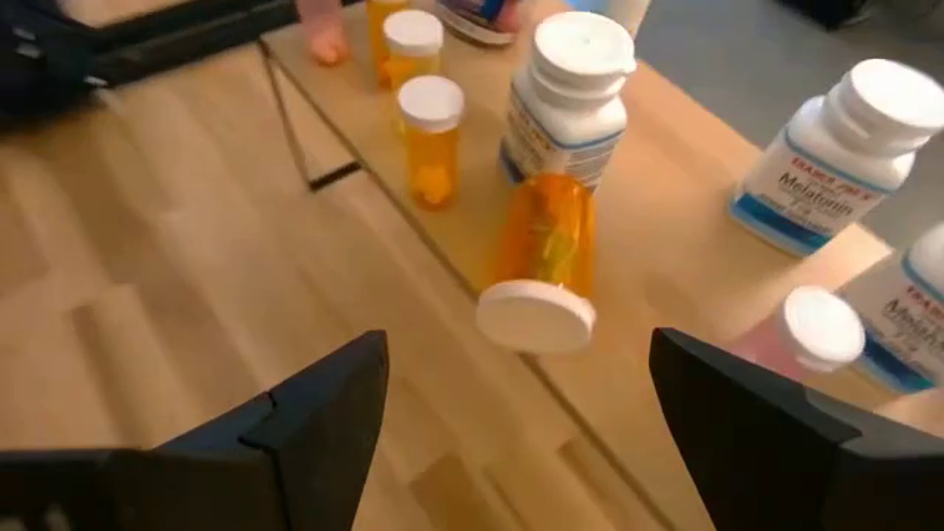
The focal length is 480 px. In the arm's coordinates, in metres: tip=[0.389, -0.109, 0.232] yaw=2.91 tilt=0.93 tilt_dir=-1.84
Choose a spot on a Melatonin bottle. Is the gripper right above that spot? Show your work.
Melatonin bottle: pixel (834, 155)
Spot straight below the gripper: (482, 491)
Offset right in the image: about 0.133 m
Offset up in the image: about 0.096 m
Image right, in the arm's axes = (cos(yaw), sin(yaw)) = (cos(2.91), sin(2.91)) = (-0.973, 0.230)
Image up, in the arm's axes = (-sin(yaw), cos(yaw)) = (-0.230, -0.973)
Move = offset right * image right + offset up * image up = 0.133 * (-0.973, 0.230) + 0.096 * (-0.230, -0.973) = (-0.151, -0.063) m
New position = tip + move = (0.389, -0.109) + (-0.151, -0.063) = (0.238, -0.172) m
Distance to move = sqrt((-0.151)^2 + (-0.063)^2) = 0.164 m
Lined up (within 0.02 m)? 0.164 >= 0.02, so no
